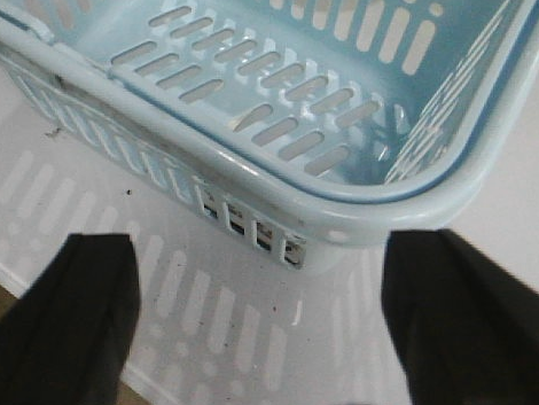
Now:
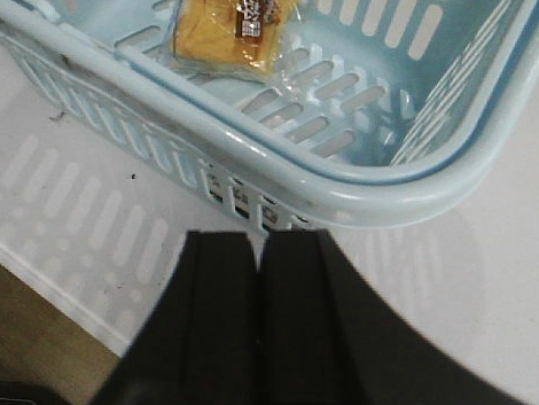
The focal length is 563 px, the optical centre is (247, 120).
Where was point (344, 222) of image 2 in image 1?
[337, 240]
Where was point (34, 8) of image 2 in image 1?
[29, 28]
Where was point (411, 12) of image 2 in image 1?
[404, 28]
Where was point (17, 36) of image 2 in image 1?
[12, 56]
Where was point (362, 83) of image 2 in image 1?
[357, 98]
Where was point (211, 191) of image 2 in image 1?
[207, 206]
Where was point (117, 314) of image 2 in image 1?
hidden
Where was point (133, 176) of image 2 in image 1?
[129, 192]
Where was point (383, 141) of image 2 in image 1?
[378, 156]
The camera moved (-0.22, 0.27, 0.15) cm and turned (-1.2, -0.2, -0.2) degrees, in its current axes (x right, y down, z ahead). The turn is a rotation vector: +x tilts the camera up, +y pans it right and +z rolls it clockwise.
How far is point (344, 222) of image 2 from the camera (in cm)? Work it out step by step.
Same point in image 1: (337, 240)
Lens distortion: small
With the camera's turn undone = (337, 240) rotated by (1.2, 0.2, 0.2) degrees = (338, 228)
Parallax in x = 338 - 344 = -6 px, too small to triangulate
Depth ≈ 19.9 cm
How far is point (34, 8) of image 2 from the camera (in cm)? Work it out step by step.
Same point in image 1: (29, 28)
Lens distortion: small
With the camera's turn undone = (29, 28) rotated by (1.2, 0.2, 0.2) degrees = (31, 15)
Parallax in y = 15 - 8 = 7 px, too small to triangulate
Depth ≈ 23.0 cm
